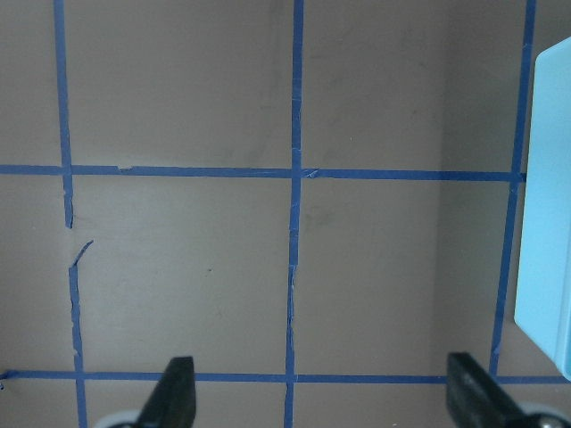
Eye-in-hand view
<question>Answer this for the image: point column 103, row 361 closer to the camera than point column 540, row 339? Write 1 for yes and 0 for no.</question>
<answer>0</answer>
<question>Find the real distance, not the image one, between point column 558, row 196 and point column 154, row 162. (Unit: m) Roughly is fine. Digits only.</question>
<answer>0.40</answer>
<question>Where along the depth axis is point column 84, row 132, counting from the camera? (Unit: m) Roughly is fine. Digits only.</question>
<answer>0.44</answer>
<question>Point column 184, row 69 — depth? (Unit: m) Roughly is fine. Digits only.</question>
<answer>0.43</answer>
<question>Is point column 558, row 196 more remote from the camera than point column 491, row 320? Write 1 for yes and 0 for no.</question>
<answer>0</answer>
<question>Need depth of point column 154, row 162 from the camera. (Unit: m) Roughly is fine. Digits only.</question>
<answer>0.44</answer>
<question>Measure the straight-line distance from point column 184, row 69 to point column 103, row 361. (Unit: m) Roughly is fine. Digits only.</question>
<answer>0.34</answer>
